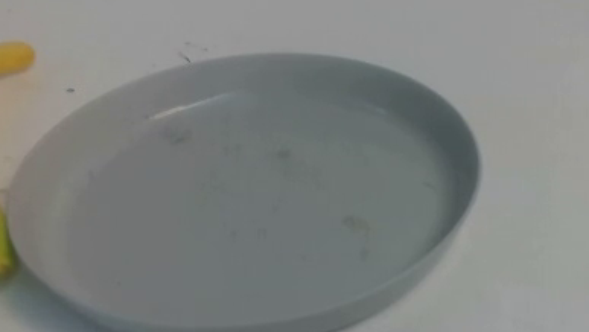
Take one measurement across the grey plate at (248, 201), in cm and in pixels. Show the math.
Real span ≈ 19.2 cm
Edge pixels: (9, 228), (478, 176)
Span in pixels = √((478 − 9)² + (228 − 176)²) = 472 px
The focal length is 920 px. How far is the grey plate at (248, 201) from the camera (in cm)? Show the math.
Distance = focal length × real span ÷ span in pixels = 920 × 19.2 ÷ 472 = 37.4 cm
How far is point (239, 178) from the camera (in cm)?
40.9
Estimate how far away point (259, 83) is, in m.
0.461
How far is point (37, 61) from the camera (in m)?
0.503
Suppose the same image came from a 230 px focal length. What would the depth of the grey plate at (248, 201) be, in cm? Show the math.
Distance = focal length × real span ÷ span in pixels = 230 × 19.2 ÷ 472 = 9.4 cm
